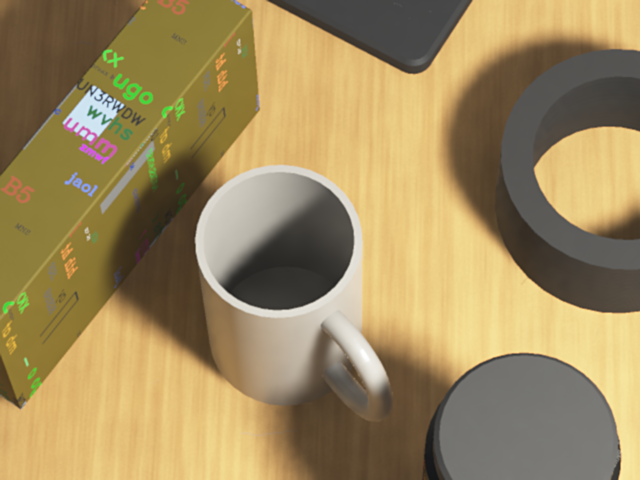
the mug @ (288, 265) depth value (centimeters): 105.1
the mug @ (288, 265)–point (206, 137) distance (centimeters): 6.5
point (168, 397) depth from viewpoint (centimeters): 103.3
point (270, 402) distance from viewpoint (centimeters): 102.9
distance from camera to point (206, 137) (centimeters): 104.3
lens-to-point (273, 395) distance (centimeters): 102.0
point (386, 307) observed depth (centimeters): 104.8
